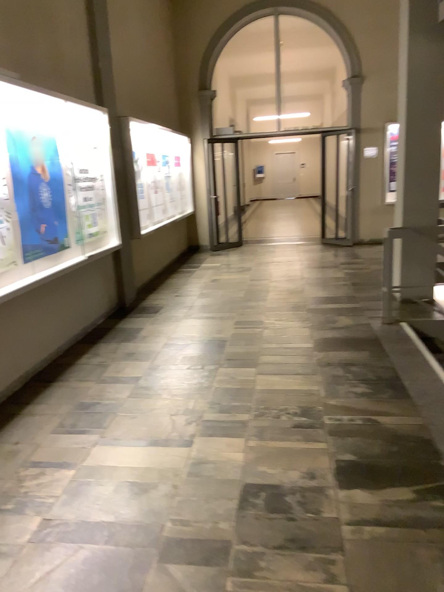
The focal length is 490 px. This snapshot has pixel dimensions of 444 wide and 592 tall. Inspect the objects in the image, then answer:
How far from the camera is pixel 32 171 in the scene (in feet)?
12.9

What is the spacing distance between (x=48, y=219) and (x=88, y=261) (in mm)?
794

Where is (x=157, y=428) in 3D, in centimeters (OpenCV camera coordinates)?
(-39, 84, 298)

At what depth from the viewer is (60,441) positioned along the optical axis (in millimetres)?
2879

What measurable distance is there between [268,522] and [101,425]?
1.32 meters

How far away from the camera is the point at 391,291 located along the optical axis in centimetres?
495

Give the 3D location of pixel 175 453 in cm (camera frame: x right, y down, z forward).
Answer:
(-25, 90, 270)

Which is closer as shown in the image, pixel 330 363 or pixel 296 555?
pixel 296 555

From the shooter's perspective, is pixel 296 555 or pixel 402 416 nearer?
pixel 296 555

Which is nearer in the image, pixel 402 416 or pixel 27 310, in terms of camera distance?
pixel 402 416

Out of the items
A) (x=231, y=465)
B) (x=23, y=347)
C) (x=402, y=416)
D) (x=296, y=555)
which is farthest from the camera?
(x=23, y=347)

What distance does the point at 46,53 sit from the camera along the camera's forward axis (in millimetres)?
4312

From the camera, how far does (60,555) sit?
2.01 m

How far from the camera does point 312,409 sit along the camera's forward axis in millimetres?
3121

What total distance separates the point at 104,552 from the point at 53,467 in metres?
0.76

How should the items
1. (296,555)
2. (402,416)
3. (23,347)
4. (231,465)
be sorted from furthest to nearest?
1. (23,347)
2. (402,416)
3. (231,465)
4. (296,555)

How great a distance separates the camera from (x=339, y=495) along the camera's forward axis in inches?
90.4

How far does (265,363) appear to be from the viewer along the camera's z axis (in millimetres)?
3904

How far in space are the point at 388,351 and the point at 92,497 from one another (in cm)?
264

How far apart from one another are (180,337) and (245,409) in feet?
5.17

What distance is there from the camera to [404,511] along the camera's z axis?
2166 millimetres

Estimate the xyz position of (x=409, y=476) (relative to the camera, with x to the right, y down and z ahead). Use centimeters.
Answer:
(92, 91, 240)

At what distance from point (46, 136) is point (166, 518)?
326 centimetres
